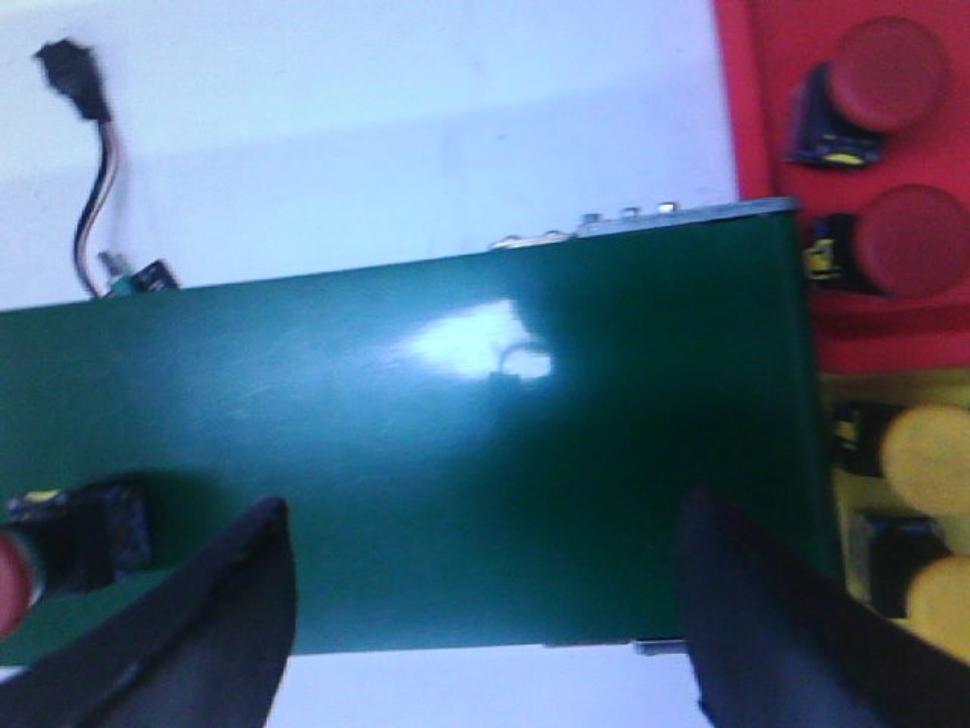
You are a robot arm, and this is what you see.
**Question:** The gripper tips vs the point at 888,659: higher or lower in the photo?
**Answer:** higher

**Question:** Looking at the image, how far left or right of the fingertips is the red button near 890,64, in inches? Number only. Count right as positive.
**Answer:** 5.2

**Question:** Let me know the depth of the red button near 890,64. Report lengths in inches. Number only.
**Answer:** 9.9

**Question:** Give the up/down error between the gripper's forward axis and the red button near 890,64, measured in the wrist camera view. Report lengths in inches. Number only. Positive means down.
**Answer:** -2.8

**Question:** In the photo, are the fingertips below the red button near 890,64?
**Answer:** yes

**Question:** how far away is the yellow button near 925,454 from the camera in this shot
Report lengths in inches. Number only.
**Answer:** 10.0

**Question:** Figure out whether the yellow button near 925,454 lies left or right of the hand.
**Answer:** right

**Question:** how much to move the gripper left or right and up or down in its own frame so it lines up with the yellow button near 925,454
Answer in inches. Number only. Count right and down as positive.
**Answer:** 5.7, 2.0

